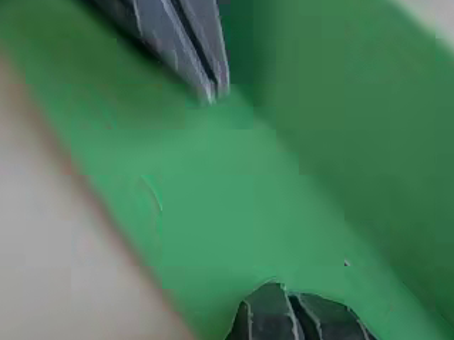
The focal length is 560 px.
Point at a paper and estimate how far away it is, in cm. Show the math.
Pixel: (362, 172)
Edges: (131, 241), (429, 32)
Span in the image = √((429 − 131)² + (241 − 32)²) = 364 px
Actual span ≈ 7.4 cm
Depth = focal length × actual span ÷ span in the image = 560 × 7.4 ÷ 364 = 11.4 cm
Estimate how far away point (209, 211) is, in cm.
11.3
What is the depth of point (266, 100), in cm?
12.0
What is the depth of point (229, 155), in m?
0.117
